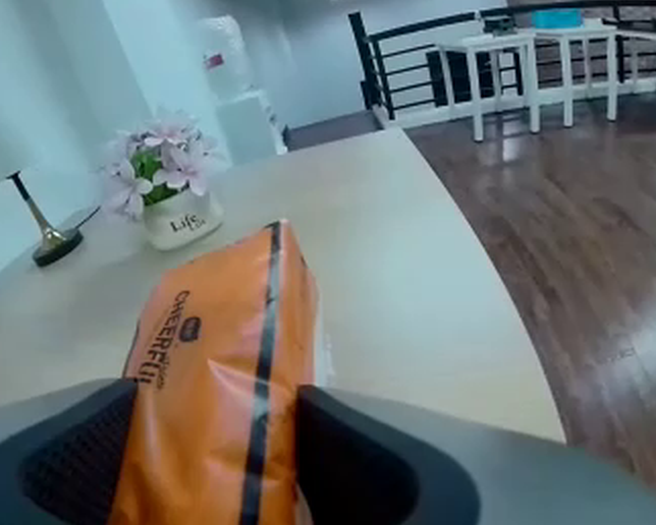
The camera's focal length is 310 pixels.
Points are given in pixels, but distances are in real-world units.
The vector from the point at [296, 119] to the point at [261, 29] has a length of 1.4 m.
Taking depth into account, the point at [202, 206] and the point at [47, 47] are 1.0 m apart.
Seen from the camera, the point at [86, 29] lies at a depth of 0.7 m.
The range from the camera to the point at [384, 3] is 4.0 m.
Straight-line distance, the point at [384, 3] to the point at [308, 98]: 2.0 m.
